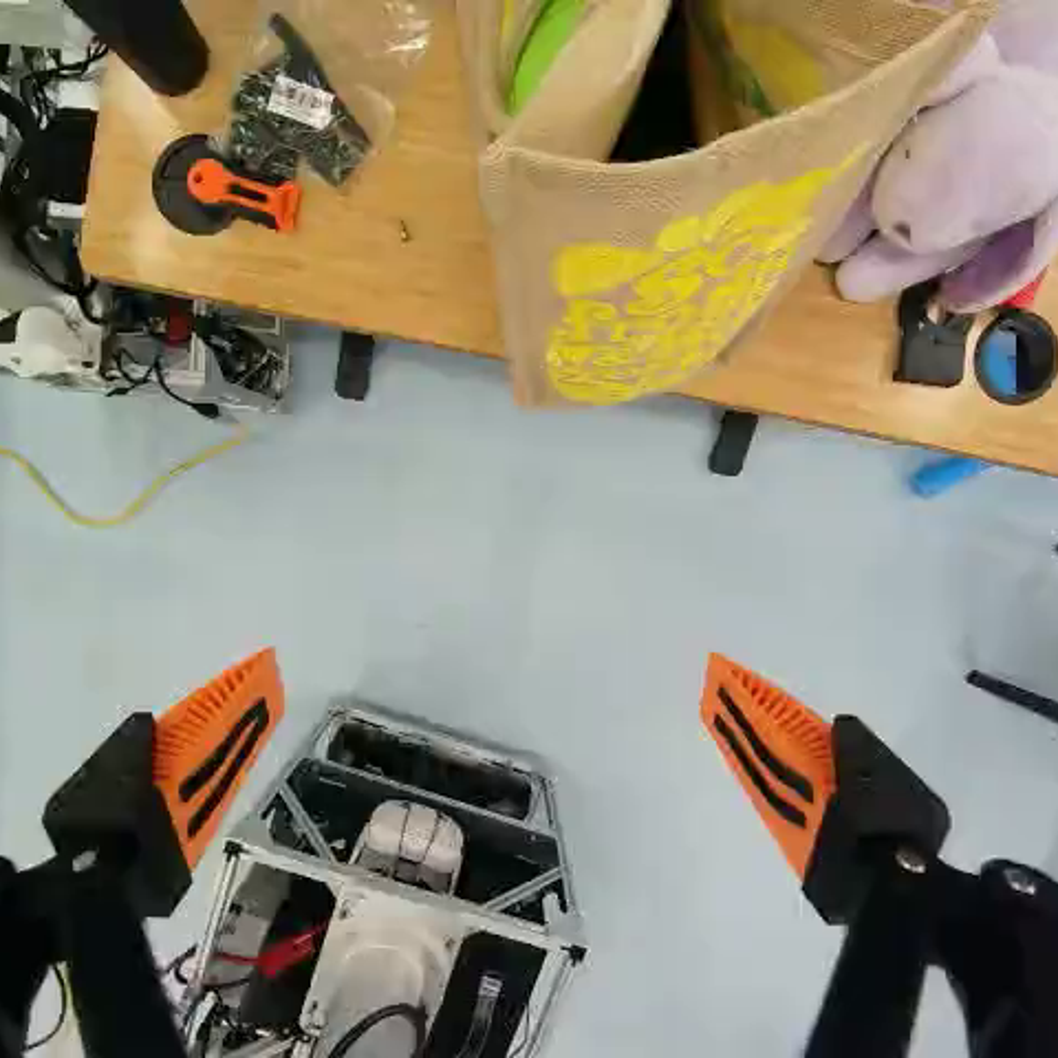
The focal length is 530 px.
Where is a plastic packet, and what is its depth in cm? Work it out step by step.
Position in the image: (329, 65)
Edges: (248, 61), (393, 106)
Apparent size = √((393 - 248)² + (106 - 61)²) = 152 px
Real size ≈ 14.4 cm
Distance = focal length · real size / apparent size = 530 · 14.4 / 152 = 50.2 cm
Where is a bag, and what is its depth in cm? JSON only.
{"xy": [638, 265], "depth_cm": 27.0}
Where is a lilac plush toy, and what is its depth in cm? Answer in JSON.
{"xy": [977, 197], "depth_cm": 36.8}
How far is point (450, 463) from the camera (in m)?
1.244
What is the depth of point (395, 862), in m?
0.841
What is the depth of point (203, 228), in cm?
51.4
